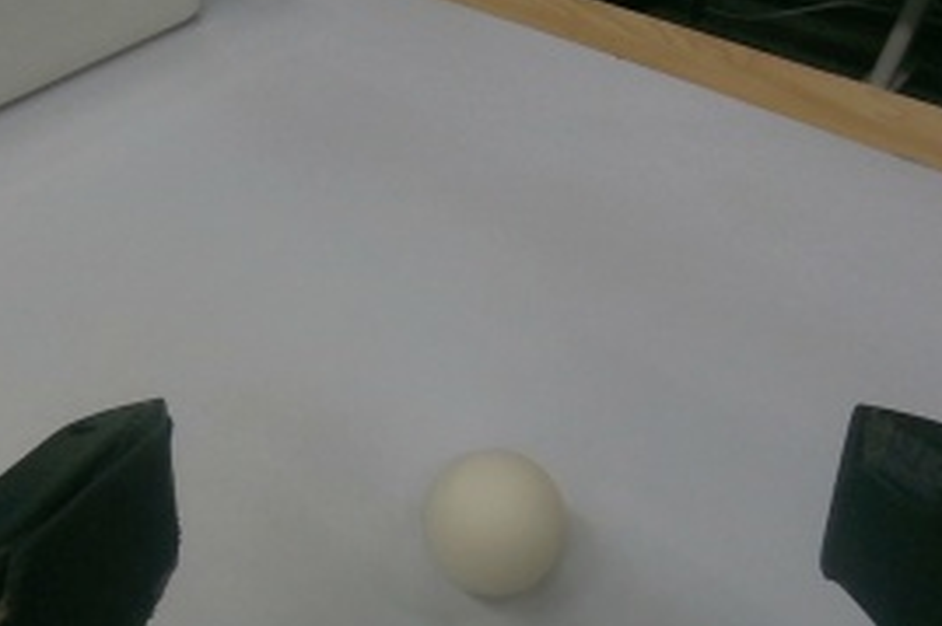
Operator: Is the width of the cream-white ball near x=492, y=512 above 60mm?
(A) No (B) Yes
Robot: A
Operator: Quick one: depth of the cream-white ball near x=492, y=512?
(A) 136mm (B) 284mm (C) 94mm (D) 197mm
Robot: D
